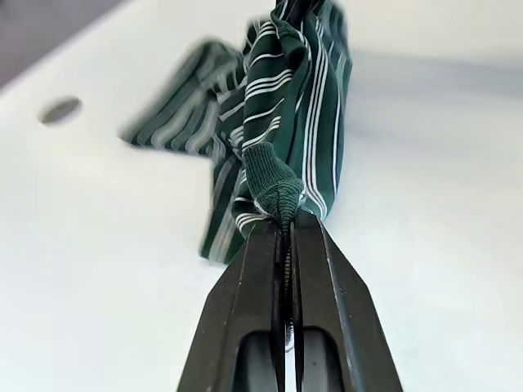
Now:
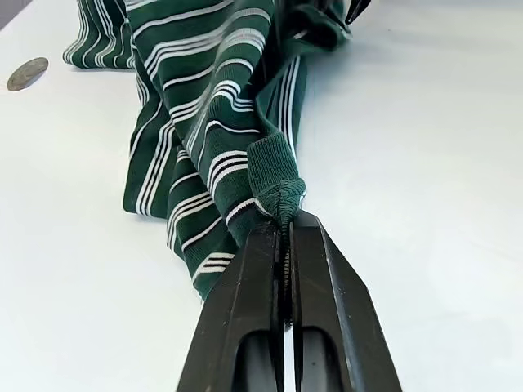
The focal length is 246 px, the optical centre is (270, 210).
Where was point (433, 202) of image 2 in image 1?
[397, 260]
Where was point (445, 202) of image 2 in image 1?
[407, 260]
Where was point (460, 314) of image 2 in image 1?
[413, 356]
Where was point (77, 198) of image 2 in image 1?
[97, 231]
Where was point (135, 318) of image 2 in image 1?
[143, 344]
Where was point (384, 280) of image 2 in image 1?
hidden
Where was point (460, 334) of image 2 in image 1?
[412, 373]
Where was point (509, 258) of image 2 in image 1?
[455, 311]
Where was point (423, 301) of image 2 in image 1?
hidden
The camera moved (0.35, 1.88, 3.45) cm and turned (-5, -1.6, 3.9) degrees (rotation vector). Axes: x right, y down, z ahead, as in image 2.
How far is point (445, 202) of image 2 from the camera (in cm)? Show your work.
Match in image 1: (407, 260)
Lens distortion: small
Corrected for the turn = (407, 260) rotated by (5, 1.6, -3.9) degrees = (417, 229)
Parallax in x = 417 - 445 = -28 px
Pixels from centre = 417 - 270 = 147 px
Depth = (focal length · move right - pixels from centre · move ahead) / parallax = (246 · 0.35 - 147 · 3.45) / (-28) = (86.1 - 507.15) / (-28) = -421.05 / (-28) = 15.0 cm
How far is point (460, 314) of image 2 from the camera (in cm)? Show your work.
Match in image 1: (413, 356)
Lens distortion: small
Corrected for the turn = (413, 356) rotated by (5, 1.6, -3.9) degrees = (424, 321)
Parallax in x = 424 - 460 = -36 px
Pixels from centre = 424 - 270 = 154 px
Depth = (focal length · move right - pixels from centre · move ahead) / parallax = (246 · 0.35 - 154 · 3.45) / (-36) = (86.1 - 531.3) / (-36) = -445.2 / (-36) = 12.4 cm
